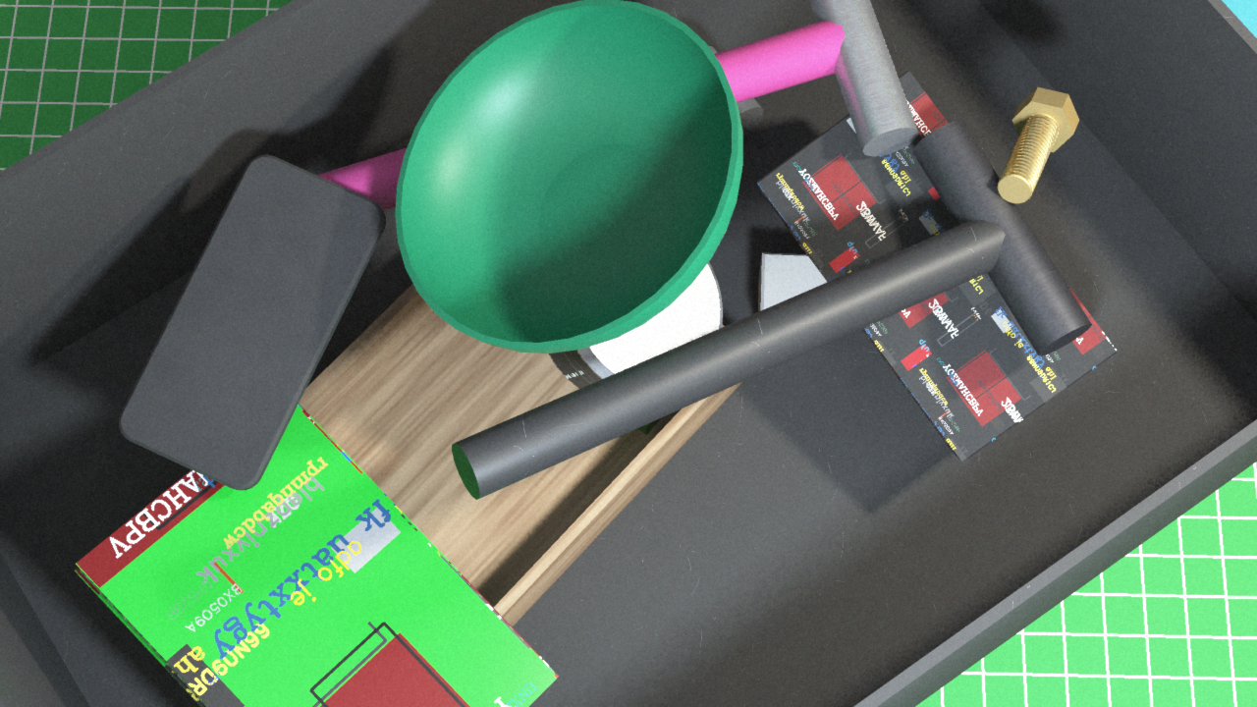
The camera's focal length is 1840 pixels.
Query: Report the depth value at the phone at (252, 322).
Result: About 0.835 m.
Query: The hammer at (802, 324) to the bowl at (571, 177), how far?
Result: Roughly 0.137 m in a straight line.
Query: Where along the depth axis is the point at (437, 5), counting from the camera?
Result: I'd estimate 0.892 m.
Query: Determine whether the hammer at (802, 324) is positioned at a distance of less than 2 m from the camera.
Result: yes
Query: What's the range from the camera to the book at (306, 594)?
Result: It's about 0.830 m away.
Query: Estimate the distance that separates the book at (306, 594) and the phone at (252, 322).
Result: My estimate is 0.126 m.
Query: Does the bowl at (571, 177) lie beyond 1.8 m of the camera?
Result: no
Query: Please tell me the depth of the point at (387, 227) as seen from the camera.
Result: I'd say 0.968 m.
